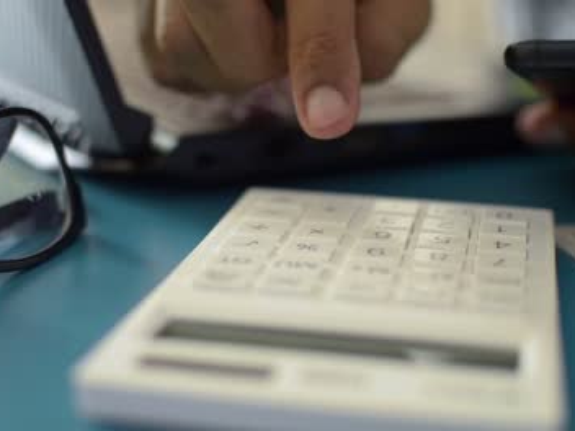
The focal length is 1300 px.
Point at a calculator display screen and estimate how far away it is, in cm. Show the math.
Location: (343, 343)
Edge pixels: (160, 330), (517, 359)
Size in pixels = √((517 − 160)² + (359 − 330)²) = 358 px
Actual size ≈ 7.8 cm
Distance = focal length × actual size ÷ size in pixels = 1300 × 7.8 ÷ 358 = 28.3 cm
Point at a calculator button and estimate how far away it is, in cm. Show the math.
Location: (224, 279)
Edge pixels: (193, 281), (252, 279)
Size in pixels = √((252 − 193)² + (281 − 279)²) = 59 px
Actual size ≈ 1.4 cm
Distance = focal length × actual size ÷ size in pixels = 1300 × 1.4 ÷ 59 = 30.8 cm
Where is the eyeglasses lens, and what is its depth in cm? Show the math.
Location: (12, 191)
Edge pixels: (5, 118), (20, 258)
Size in pixels = √((20 − 5)² + (258 − 118)²) = 141 px
Actual size ≈ 4.0 cm
Distance = focal length × actual size ÷ size in pixels = 1300 × 4.0 ÷ 141 = 36.9 cm
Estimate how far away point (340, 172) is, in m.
0.45
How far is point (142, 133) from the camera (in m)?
0.42
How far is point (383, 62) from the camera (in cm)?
42.4
